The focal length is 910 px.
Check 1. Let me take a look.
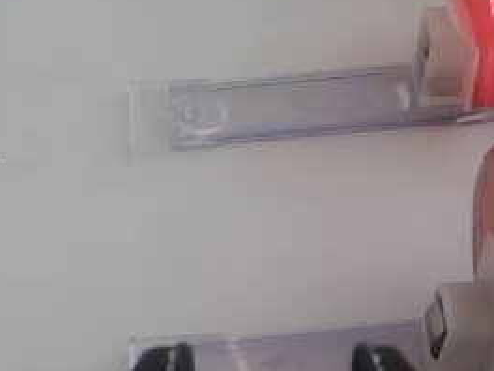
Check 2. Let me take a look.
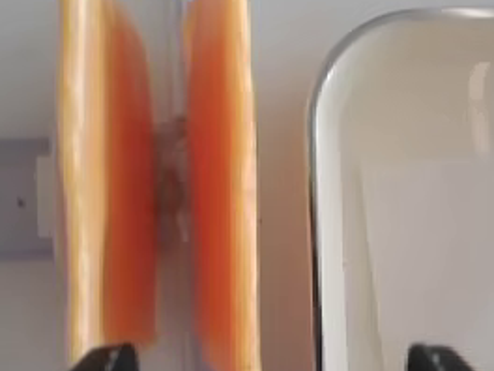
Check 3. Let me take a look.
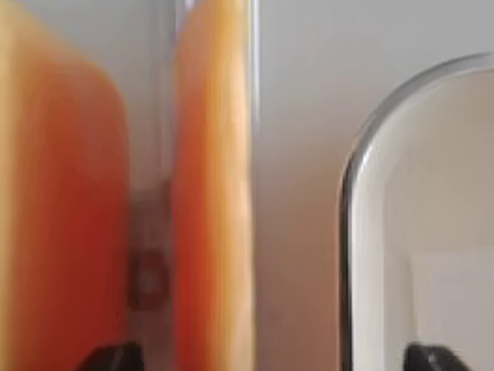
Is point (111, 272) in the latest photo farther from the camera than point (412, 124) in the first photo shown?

No

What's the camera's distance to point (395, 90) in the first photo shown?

405 millimetres

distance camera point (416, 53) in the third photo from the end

391 millimetres

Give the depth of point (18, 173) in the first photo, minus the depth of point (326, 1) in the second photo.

126 millimetres

